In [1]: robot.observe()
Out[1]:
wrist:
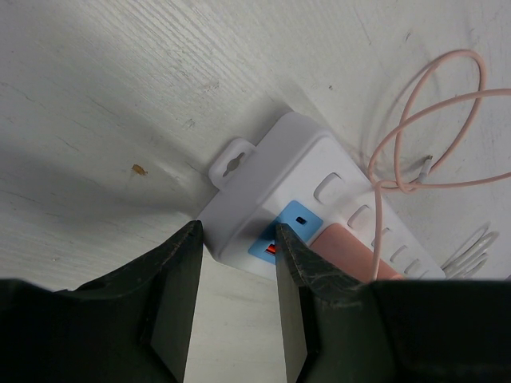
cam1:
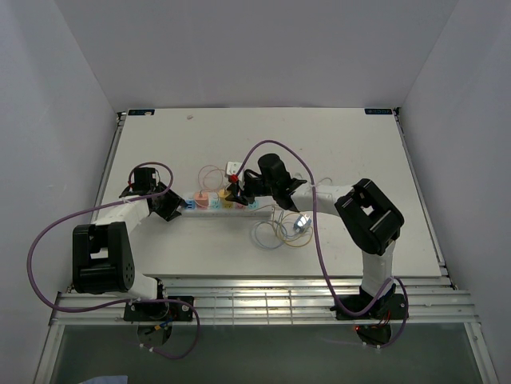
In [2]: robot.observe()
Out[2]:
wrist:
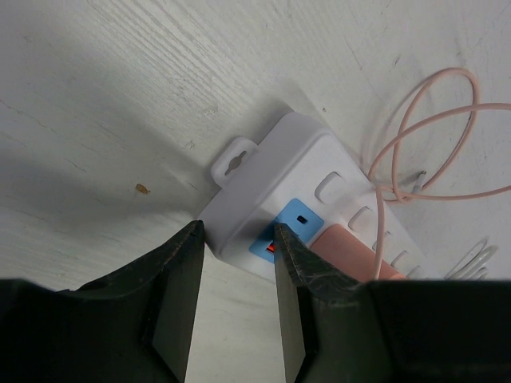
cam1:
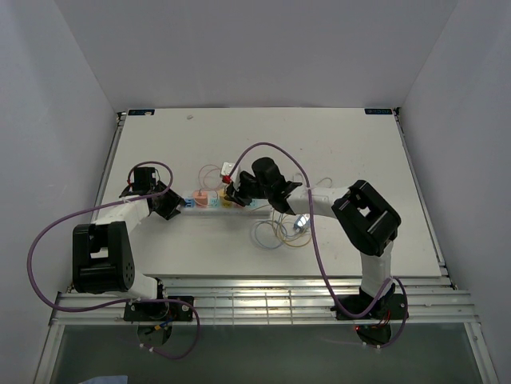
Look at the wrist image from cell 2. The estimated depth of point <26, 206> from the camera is 12.1 cm.
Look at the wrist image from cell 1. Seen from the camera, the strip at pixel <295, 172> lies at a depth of 13.5 cm.
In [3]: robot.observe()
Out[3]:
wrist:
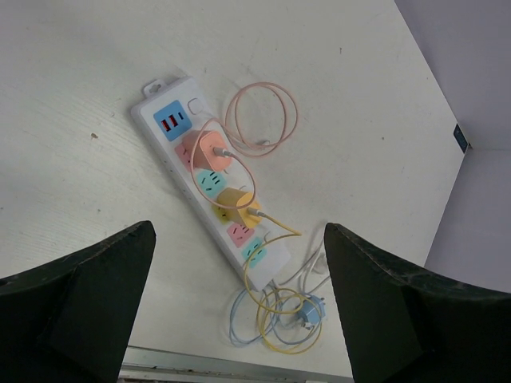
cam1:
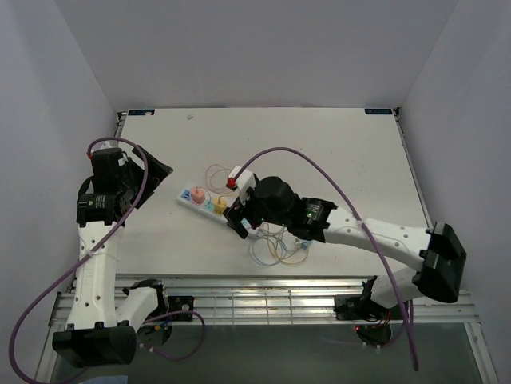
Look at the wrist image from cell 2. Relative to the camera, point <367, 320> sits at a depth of 3.9 cm.
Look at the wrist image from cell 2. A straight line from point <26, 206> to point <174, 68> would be 7.8 cm long.
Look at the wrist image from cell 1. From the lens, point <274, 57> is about 13.5 cm away.
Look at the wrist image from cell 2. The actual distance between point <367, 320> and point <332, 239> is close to 13.0 cm.
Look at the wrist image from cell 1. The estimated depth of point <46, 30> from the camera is 9.4 cm.
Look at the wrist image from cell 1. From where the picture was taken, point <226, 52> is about 12.4 cm away.
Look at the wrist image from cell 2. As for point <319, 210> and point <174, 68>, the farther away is point <319, 210>.
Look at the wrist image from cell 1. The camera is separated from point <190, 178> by 14.8 cm.
